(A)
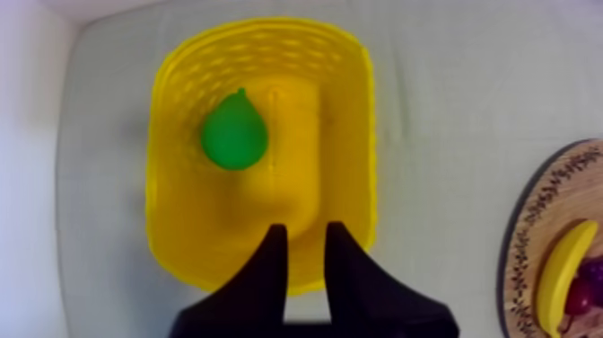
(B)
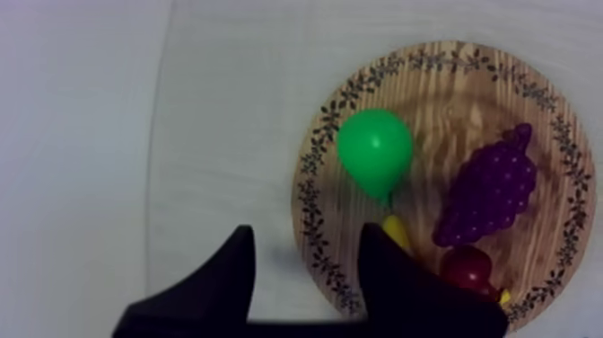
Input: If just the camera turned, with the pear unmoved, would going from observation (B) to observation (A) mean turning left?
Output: no
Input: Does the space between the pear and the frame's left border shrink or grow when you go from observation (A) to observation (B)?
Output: grow
